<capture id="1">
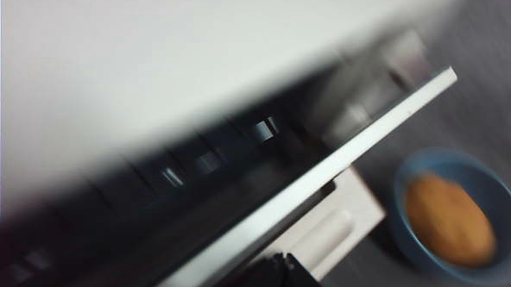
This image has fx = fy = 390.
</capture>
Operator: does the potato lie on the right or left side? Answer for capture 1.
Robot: right
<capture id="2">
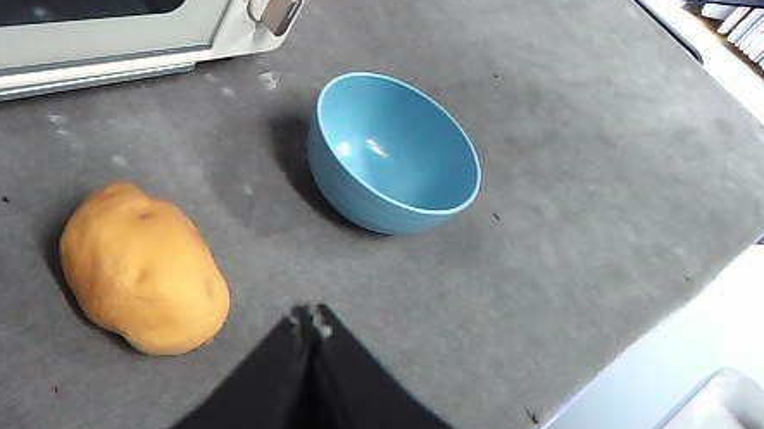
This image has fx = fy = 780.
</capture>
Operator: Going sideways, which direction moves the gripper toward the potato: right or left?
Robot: left
